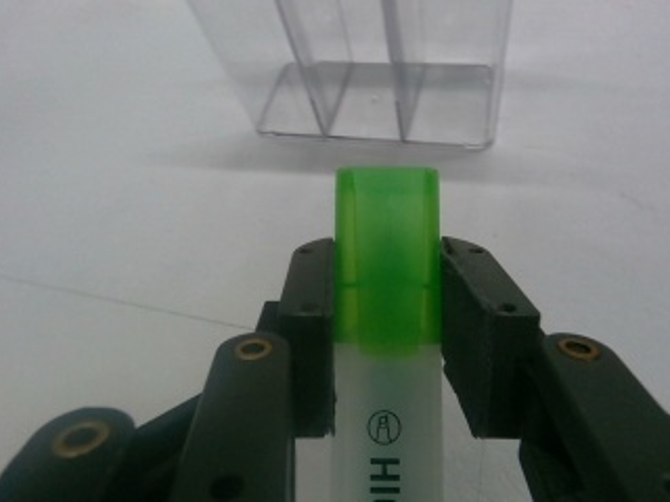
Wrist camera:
Query: Which is farther from the spot the photo was taken from, the point at (428, 360) or the point at (608, 249)?
Result: the point at (608, 249)
Query: Where along the depth axis is the green-capped highlighter located at (386, 260), counting from the camera? [inches]
Result: approximately 3.6 inches
Query: Camera-to-point at (101, 28) range? [inches]
Result: approximately 13.3 inches
Query: Please report the distance between the lens and the point at (105, 32). [inches]
Result: approximately 13.1 inches
Query: Is the point at (484, 390) or the point at (273, 80) the nearer one?
Result: the point at (484, 390)
